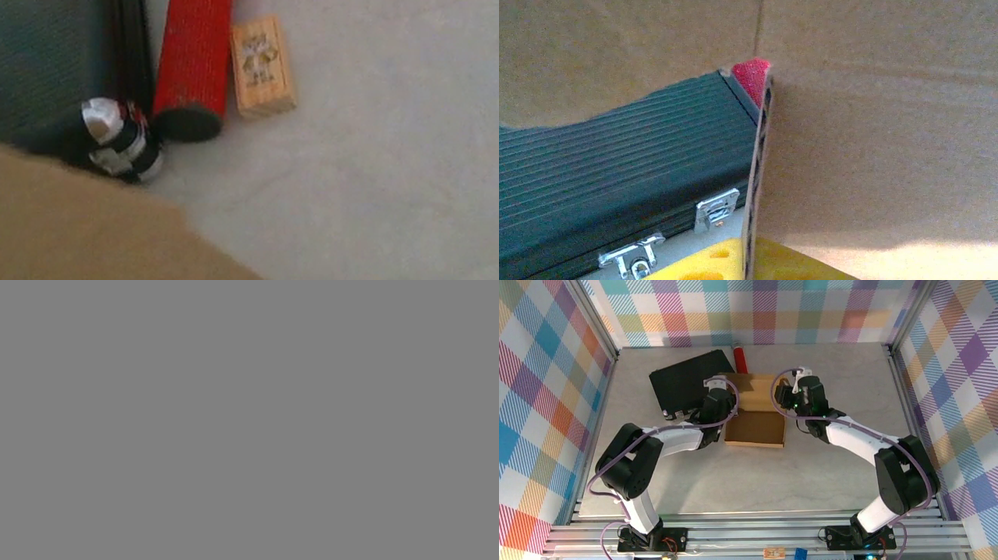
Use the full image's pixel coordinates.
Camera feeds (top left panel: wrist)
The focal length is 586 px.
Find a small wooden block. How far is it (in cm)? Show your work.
Location: (261, 67)
Edges: (234, 73), (290, 62)
Size in pixels = sqrt((290 - 234)^2 + (73 - 62)^2) = 57 px
Real size ≈ 3.1 cm
Distance from the camera = focal length * real size / size in pixels = 586 * 3.1 / 57 = 31.9 cm
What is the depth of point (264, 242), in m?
0.278
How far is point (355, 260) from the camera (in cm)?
25.6
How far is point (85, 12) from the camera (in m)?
0.321
